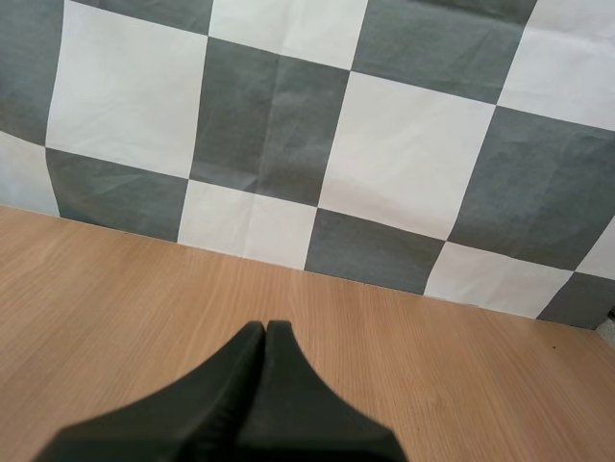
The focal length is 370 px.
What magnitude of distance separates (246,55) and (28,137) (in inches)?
10.45

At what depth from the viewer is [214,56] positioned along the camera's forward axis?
1.305 ft

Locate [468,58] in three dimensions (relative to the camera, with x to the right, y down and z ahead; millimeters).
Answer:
(161, -179, 375)

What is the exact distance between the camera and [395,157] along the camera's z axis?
41.4cm

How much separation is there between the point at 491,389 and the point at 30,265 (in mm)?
458

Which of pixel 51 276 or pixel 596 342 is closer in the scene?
pixel 51 276

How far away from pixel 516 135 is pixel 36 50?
52.0cm

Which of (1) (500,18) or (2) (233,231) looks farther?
(2) (233,231)

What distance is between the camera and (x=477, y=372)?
0.37 metres

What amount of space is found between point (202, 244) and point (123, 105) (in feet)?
0.59

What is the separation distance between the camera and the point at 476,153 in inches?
15.81

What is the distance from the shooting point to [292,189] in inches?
17.32

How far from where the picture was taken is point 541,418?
335mm

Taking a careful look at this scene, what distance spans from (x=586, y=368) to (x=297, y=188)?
38.6 centimetres

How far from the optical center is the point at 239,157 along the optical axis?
0.43 meters

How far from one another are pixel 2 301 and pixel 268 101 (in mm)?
310

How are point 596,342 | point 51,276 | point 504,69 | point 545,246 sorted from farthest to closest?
point 596,342, point 545,246, point 504,69, point 51,276

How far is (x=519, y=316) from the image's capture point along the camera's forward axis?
0.48 meters

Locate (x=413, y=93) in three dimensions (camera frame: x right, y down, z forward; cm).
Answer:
(11.0, -14.9, 39.2)

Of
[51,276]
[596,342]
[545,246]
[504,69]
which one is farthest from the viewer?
[596,342]

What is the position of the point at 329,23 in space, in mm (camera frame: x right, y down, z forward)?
(20, -219, 383)

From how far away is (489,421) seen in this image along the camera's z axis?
0.32 meters
